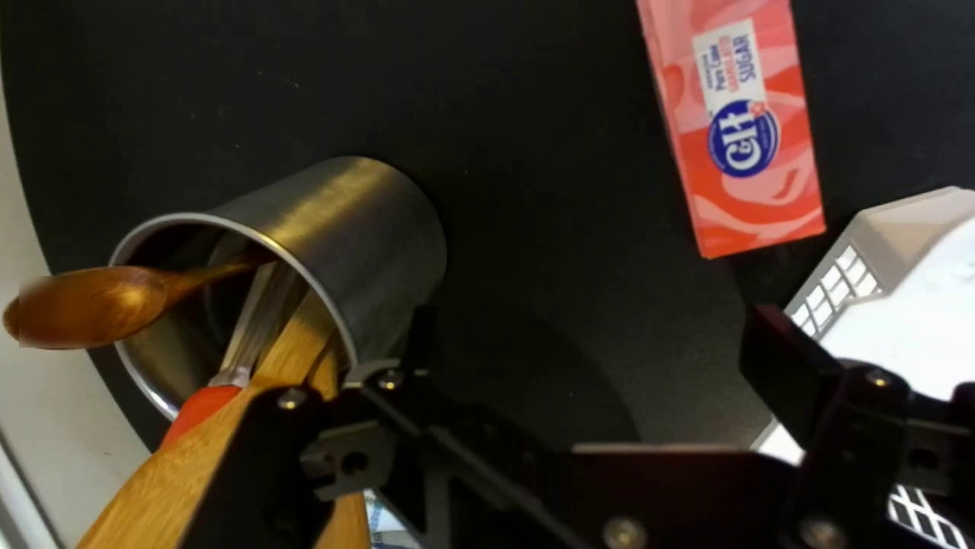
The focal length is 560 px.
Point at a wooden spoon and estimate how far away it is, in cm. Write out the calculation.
Pixel: (91, 306)
Endpoints: (135, 266), (142, 329)
Apparent size = sqrt((142 - 135)^2 + (329 - 266)^2) = 63 px
True size: about 3.0 cm
Depth = focal length * true size / apparent size = 560 * 3.0 / 63 = 26.7 cm
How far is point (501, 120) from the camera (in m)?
0.358
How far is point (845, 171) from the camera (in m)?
0.322
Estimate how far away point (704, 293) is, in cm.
37.2
